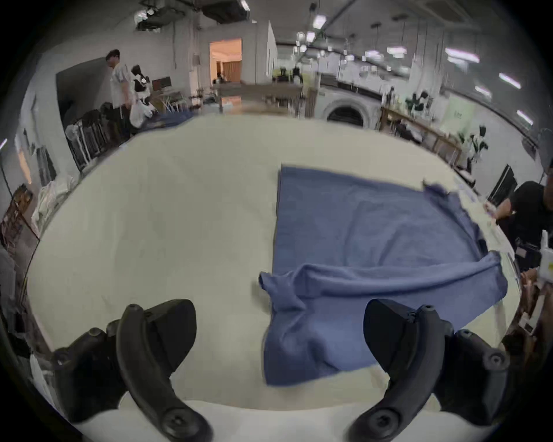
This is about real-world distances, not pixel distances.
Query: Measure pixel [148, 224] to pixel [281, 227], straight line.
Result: Around 21.9 cm.
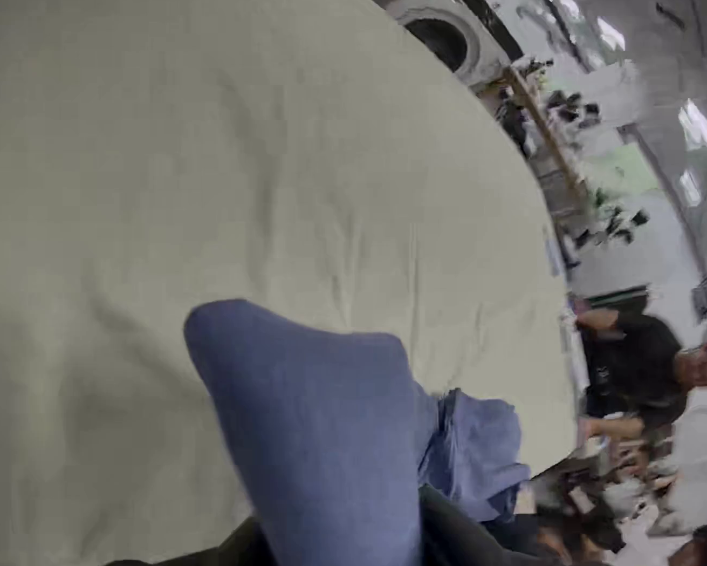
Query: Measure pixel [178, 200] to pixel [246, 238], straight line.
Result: Around 5.5 cm.
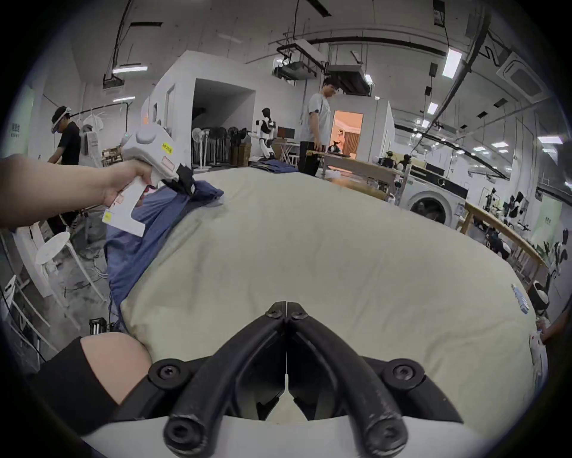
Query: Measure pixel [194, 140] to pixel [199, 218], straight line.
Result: Around 413.6 cm.
